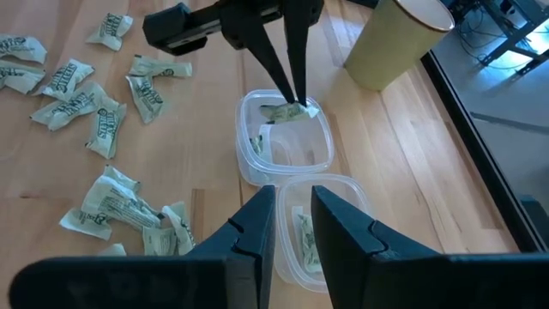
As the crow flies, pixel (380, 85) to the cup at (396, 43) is 7.2 centimeters.
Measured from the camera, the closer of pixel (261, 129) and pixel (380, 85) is pixel (261, 129).
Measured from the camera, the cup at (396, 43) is 35.0 centimeters away.
